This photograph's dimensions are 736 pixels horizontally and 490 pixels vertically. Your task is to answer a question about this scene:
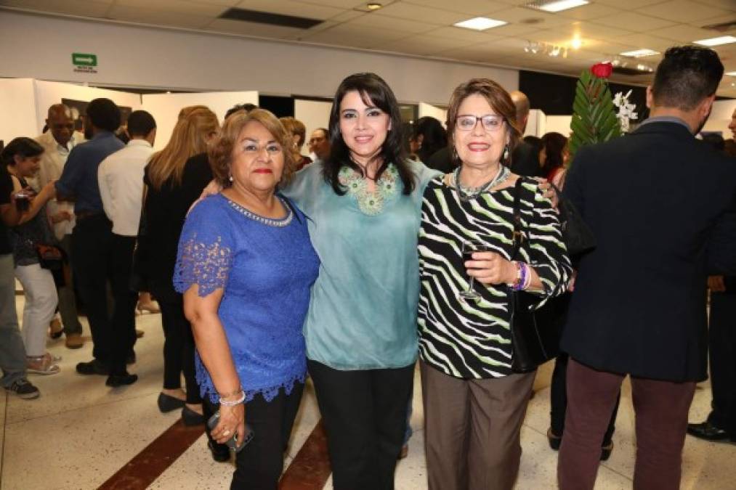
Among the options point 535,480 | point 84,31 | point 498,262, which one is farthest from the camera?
point 84,31

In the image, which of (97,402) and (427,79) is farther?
(427,79)

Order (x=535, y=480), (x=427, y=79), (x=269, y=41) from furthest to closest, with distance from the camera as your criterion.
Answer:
1. (x=427, y=79)
2. (x=269, y=41)
3. (x=535, y=480)

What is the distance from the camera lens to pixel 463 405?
178 centimetres

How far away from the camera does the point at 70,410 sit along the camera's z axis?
333 centimetres

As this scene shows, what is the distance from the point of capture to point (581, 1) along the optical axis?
7043mm

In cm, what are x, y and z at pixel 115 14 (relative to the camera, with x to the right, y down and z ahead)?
(-366, -335, 752)

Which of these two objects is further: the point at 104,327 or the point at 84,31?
the point at 84,31

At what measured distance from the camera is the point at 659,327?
1.75 meters

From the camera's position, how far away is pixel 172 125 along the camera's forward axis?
7418 mm

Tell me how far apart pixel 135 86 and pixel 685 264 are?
8558 mm

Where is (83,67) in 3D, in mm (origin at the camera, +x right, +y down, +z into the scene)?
(-4327, -2705, 7871)

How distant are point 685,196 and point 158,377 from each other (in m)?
3.59

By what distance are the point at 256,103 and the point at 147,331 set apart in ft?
11.6

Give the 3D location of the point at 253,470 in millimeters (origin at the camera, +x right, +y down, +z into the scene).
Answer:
(-375, 736, 1693)

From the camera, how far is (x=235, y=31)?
8656mm

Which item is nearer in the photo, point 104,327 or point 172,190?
point 172,190

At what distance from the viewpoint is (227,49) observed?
897 centimetres

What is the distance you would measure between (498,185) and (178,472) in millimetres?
2181

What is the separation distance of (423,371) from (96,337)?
303cm

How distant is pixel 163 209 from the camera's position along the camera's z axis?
109 inches

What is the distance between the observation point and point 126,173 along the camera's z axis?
139 inches

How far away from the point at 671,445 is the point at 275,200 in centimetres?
165
